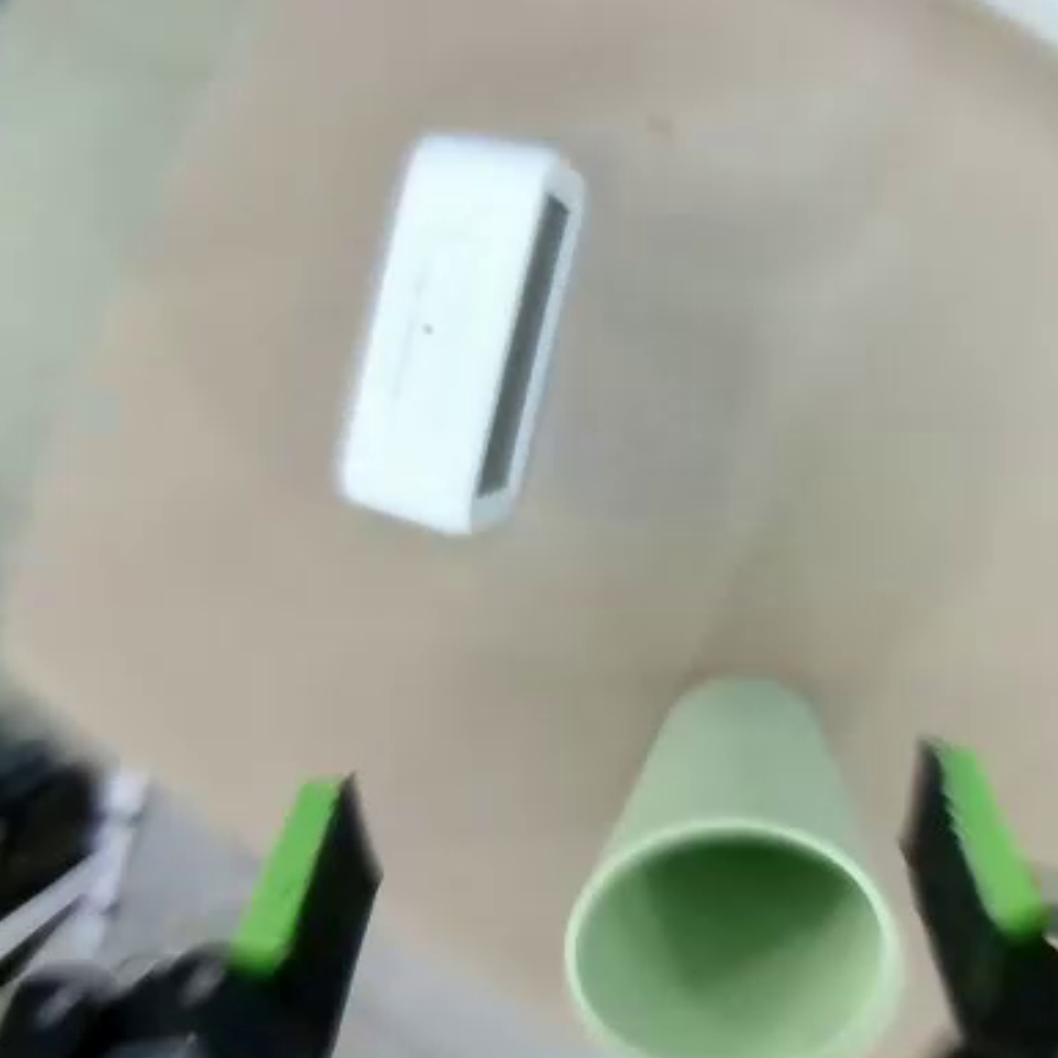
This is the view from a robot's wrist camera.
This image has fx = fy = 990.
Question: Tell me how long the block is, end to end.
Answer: about 13.2 centimeters

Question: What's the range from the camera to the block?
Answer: about 32.4 centimeters

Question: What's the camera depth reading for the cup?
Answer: about 31.3 centimeters

